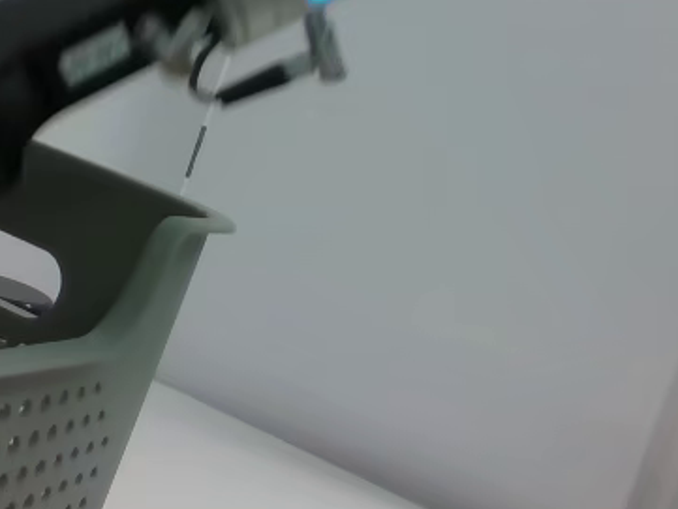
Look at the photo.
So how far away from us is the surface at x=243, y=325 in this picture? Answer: About 89.4 centimetres.
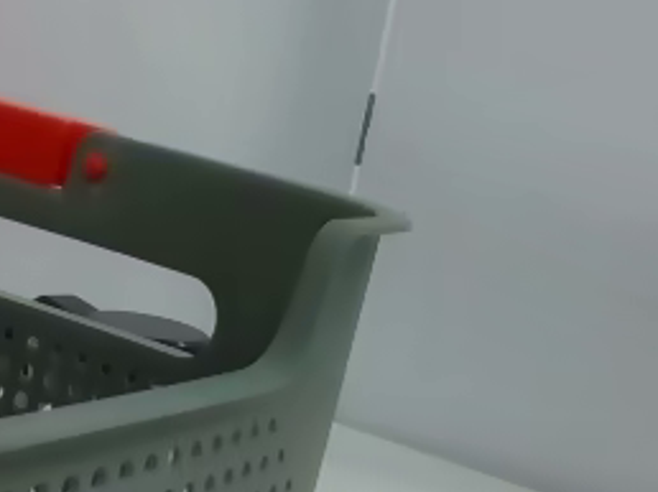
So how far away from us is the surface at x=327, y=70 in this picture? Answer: About 90.6 centimetres.
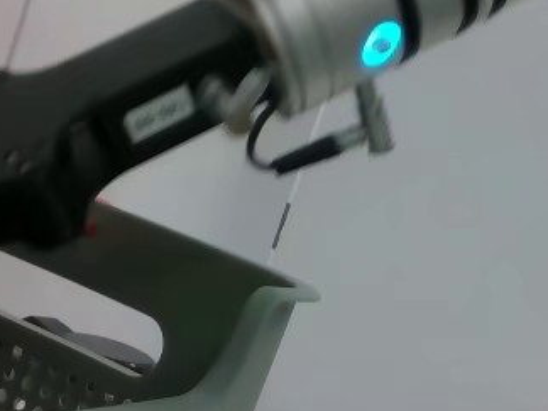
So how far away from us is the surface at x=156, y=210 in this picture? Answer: About 73.8 centimetres.
